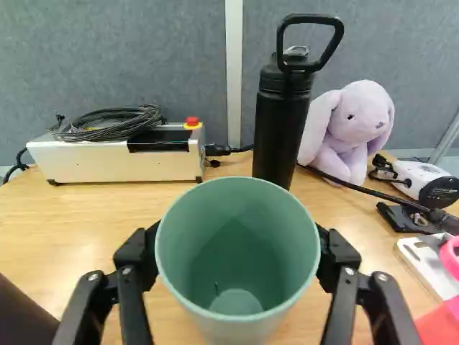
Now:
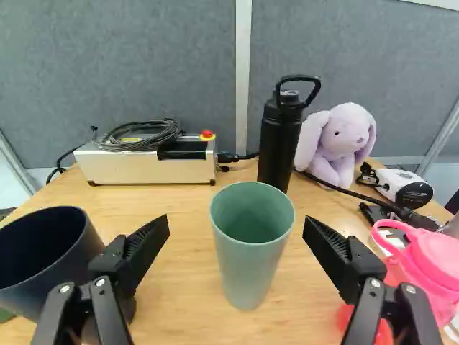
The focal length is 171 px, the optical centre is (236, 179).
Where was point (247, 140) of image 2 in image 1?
[241, 130]
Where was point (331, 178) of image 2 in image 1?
[341, 173]
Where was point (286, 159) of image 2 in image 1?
[289, 148]
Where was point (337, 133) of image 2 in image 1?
[350, 117]
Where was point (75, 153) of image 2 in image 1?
[28, 145]
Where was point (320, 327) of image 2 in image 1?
out of view
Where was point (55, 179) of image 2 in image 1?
[14, 178]
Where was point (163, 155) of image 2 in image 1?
[136, 146]
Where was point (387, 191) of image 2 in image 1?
[408, 187]
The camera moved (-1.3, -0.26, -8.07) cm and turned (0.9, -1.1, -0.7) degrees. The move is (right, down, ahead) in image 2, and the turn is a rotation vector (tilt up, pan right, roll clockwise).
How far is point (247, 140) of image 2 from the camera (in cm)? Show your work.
Same point in image 1: (241, 130)
Lens distortion: small
With the camera's turn undone = (241, 130) rotated by (-0.9, 1.1, 0.7) degrees = (245, 133)
Disparity in y = 133 - 140 = -7 px, too small to triangulate
Depth ≈ 66.3 cm
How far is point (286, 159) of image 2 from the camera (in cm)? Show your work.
Same point in image 1: (289, 148)
Lens distortion: small
With the camera's turn undone = (289, 148) rotated by (-0.9, 1.1, 0.7) degrees = (293, 151)
Disparity in y = 151 - 159 = -8 px, too small to triangulate
Depth ≈ 33.0 cm
